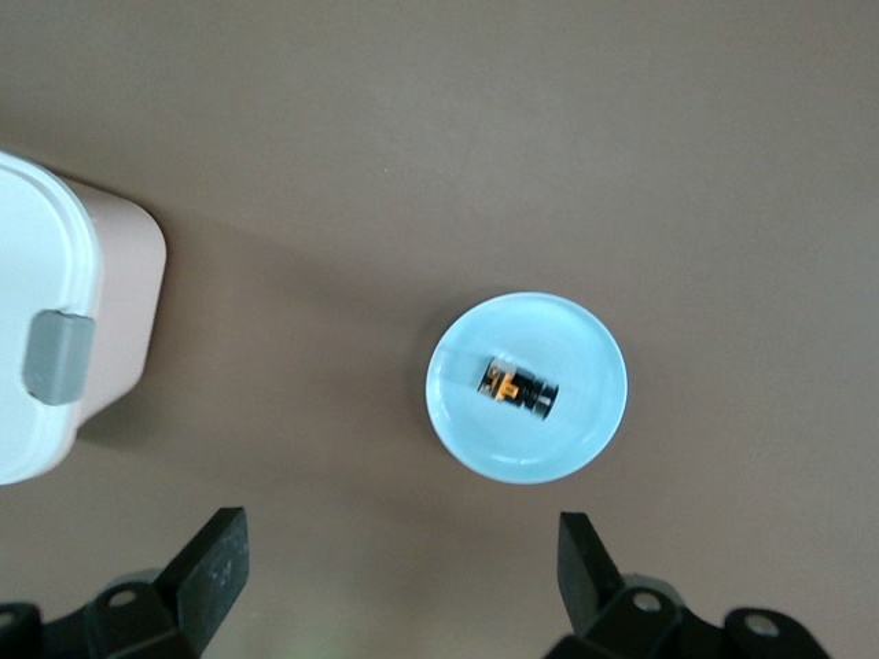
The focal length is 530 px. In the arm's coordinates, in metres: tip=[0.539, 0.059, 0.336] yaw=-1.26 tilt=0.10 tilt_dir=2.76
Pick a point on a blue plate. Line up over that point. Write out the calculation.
Blue plate: at (541, 332)
Where the gripper would land: (449, 328)
Offset right in the picture ≈ 0.084 m
Offset up in the picture ≈ -0.007 m
Picture right, in the arm's axes = (cos(yaw), sin(yaw)) = (cos(-1.26), sin(-1.26)) = (0.306, -0.952)
Picture up, in the arm's axes = (-sin(yaw), cos(yaw)) = (0.952, 0.306)
Move = offset right · picture right + offset up · picture up = 0.084 · (0.306, -0.952) + (-0.007) · (0.952, 0.306) = (0.019, -0.082) m
New position = tip + move = (0.539, 0.059) + (0.019, -0.082) = (0.558, -0.023) m
Length of the move = √(0.019² + (-0.082)²) = 0.084 m
Lined up before moving (within 0.02 m)? 0.084 ≥ 0.02, so no
